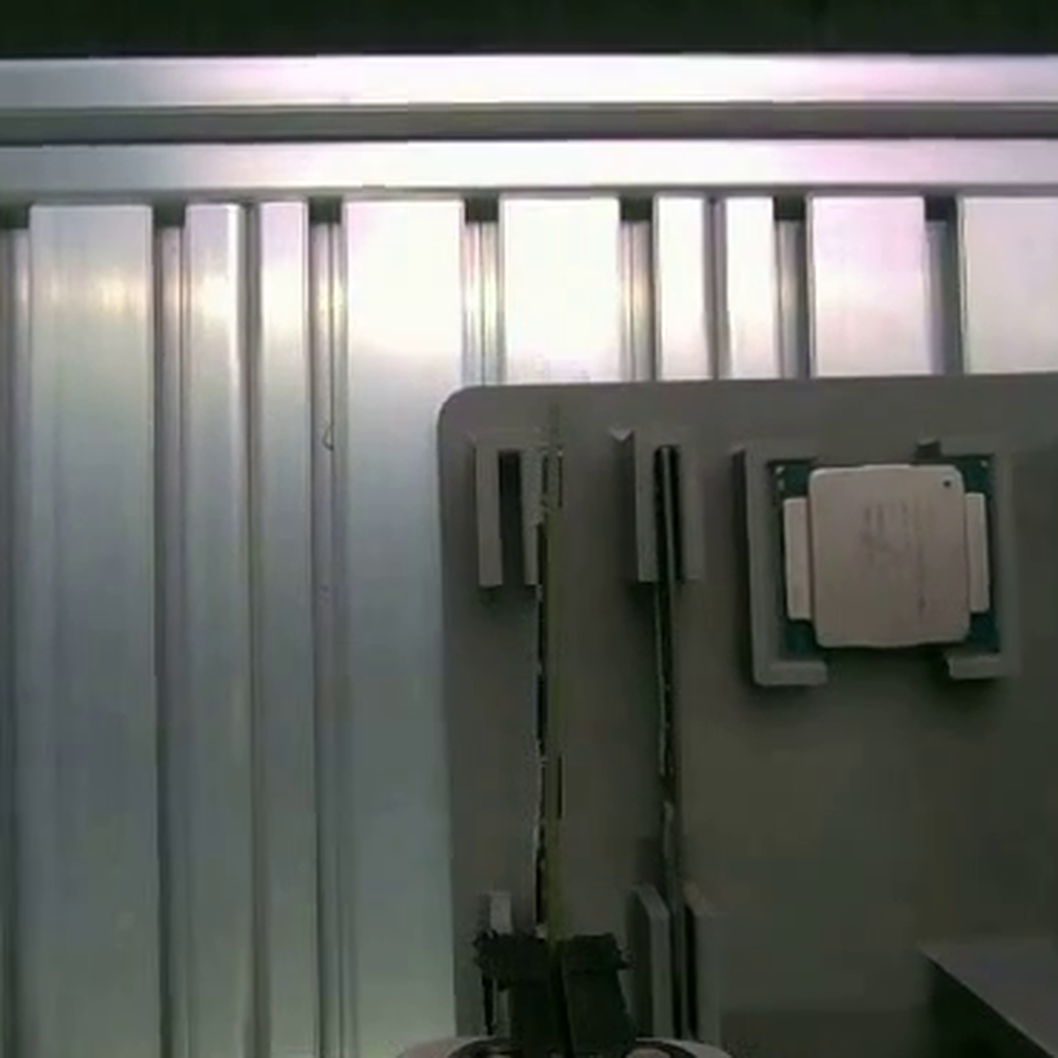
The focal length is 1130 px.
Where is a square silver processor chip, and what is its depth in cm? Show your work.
Pixel: (882, 566)
Endpoints: (785, 556), (985, 556)
Span in pixels = 985 - 785 = 200 px
Real span ≈ 4.8 cm
Depth = focal length × real span / span in pixels = 1130 × 4.8 / 200 = 27.1 cm
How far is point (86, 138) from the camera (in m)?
0.291
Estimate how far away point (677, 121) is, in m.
0.291
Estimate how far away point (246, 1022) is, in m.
0.279
